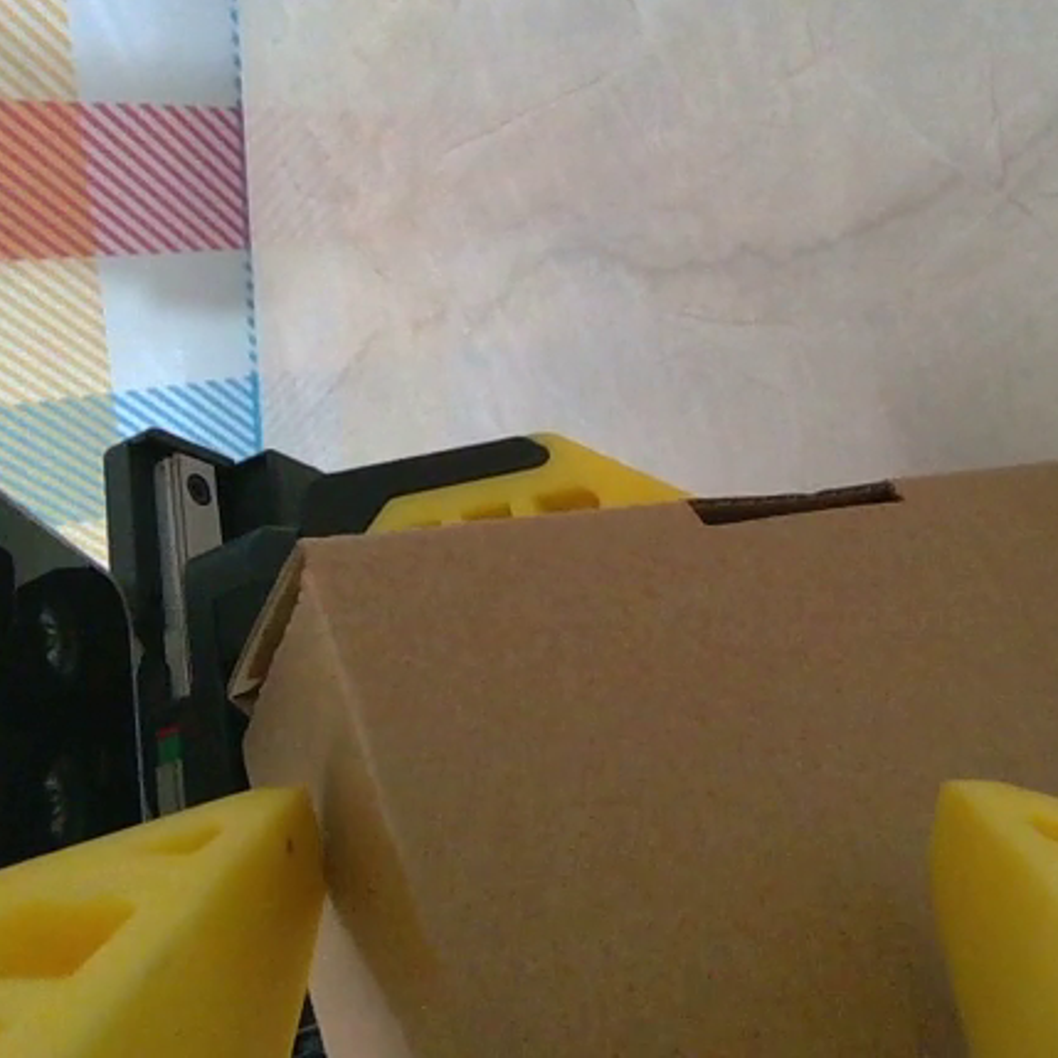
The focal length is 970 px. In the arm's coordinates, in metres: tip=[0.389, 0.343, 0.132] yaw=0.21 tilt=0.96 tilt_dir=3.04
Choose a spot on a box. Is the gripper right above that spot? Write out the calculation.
Box: at (765, 738)
Where the gripper would land: (866, 728)
Offset right in the image ≈ 0.000 m
Offset up in the image ≈ 0.003 m
Image right, in the arm's axes = (cos(yaw), sin(yaw)) = (cos(0.21), sin(0.21)) = (0.978, 0.208)
Image up, in the arm's axes = (-sin(yaw), cos(yaw)) = (-0.208, 0.978)
Move = offset right × image right + offset up × image up = 0.000 × (0.978, 0.208) + 0.003 × (-0.208, 0.978) = (-0.001, 0.003) m
Goal = tip + move = (0.389, 0.343) + (-0.001, 0.003) = (0.388, 0.346) m
Distance to move = √((-0.001)² + 0.003²) = 0.003 m
Lined up (within 0.02 m)? 0.003 < 0.02, so yes
